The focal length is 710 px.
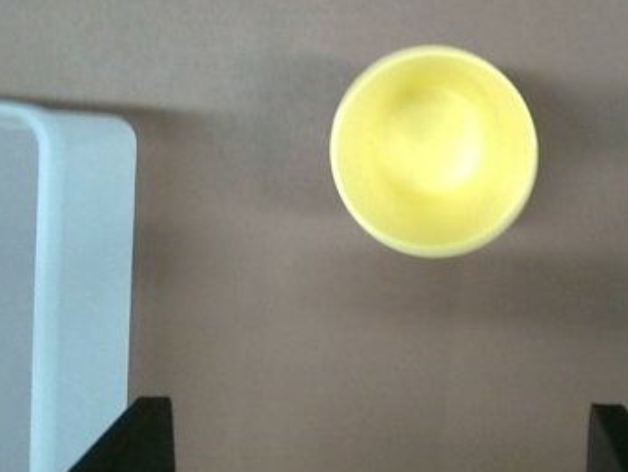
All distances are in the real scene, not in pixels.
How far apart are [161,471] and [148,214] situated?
0.222 metres

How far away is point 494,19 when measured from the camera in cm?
32.3

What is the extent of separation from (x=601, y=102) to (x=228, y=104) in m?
0.182

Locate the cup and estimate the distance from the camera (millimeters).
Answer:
(434, 150), 337 millimeters

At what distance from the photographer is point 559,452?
359mm

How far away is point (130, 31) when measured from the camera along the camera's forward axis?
1.141ft

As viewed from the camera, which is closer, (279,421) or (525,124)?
(525,124)

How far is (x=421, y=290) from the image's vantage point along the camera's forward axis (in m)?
0.353

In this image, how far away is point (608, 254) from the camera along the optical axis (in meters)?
0.336

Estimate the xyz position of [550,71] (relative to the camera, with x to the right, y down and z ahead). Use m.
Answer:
(0.114, -0.079, 0.324)

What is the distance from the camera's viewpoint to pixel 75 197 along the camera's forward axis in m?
0.284

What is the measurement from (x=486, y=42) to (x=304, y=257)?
0.138 meters

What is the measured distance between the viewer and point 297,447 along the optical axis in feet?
1.239

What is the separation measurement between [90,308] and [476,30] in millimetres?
213

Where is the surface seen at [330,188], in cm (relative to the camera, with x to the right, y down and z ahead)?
(0.9, -2.4, 34.9)

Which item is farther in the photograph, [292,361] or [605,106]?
[292,361]

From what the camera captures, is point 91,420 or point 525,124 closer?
point 525,124

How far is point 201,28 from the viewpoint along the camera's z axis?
0.343 m
